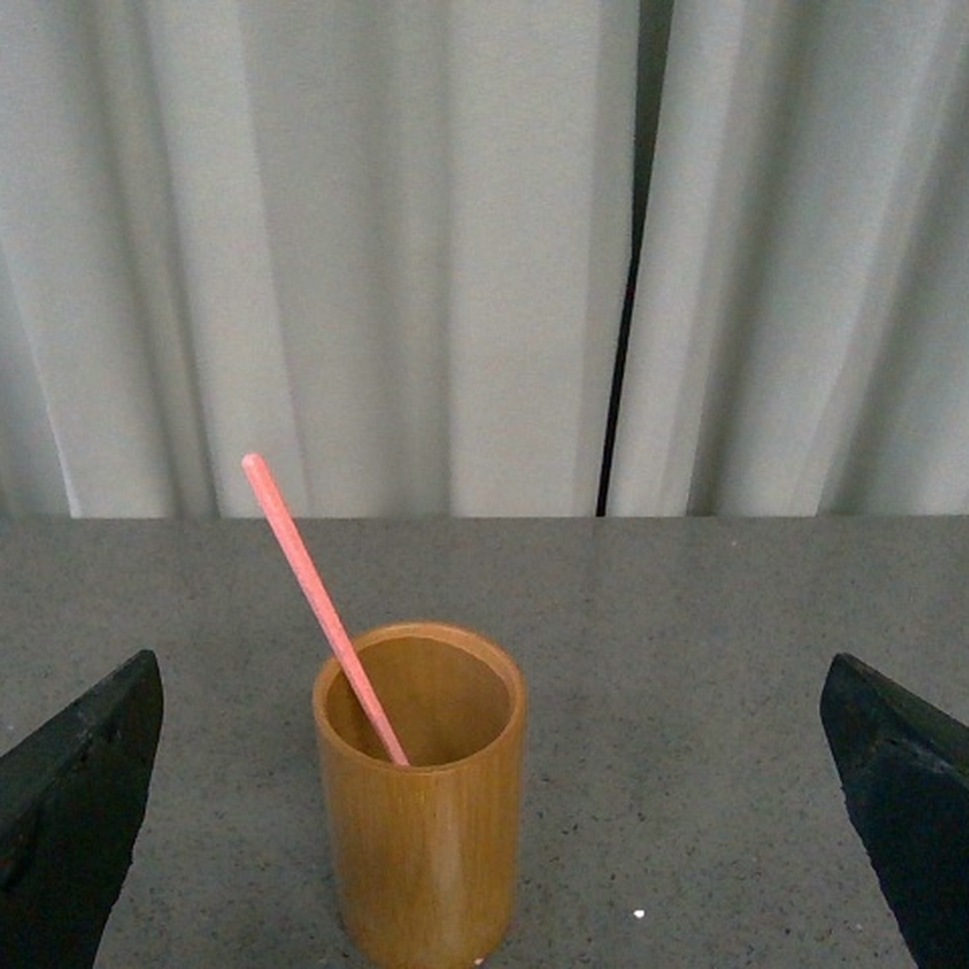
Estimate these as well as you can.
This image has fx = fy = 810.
- I want to know how far the cup at (420, 832) is from the camera.
a. 608 millimetres
b. 290 millimetres
- b. 290 millimetres
- Give me the side offset to the cup at (420, 832), measured from the fingertips.
- Left 5 millimetres
- In the wrist-mounted camera's picture, how far above or below the tool's aim does the cup at (420, 832) appear?
a. down 182 millimetres
b. up 182 millimetres
- a. down 182 millimetres
